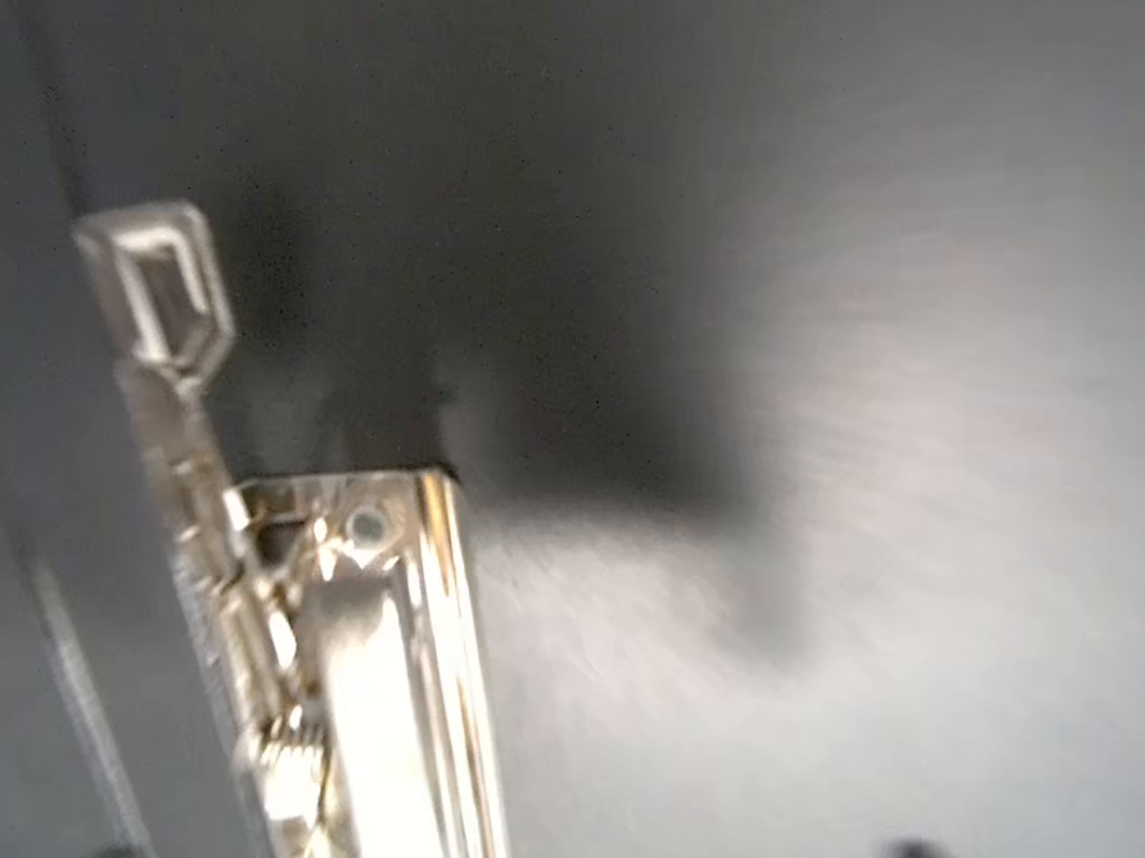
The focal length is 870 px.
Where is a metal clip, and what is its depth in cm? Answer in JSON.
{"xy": [318, 564], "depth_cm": 10.3}
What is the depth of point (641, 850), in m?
0.126
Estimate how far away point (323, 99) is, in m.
0.087
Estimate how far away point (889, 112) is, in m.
0.084
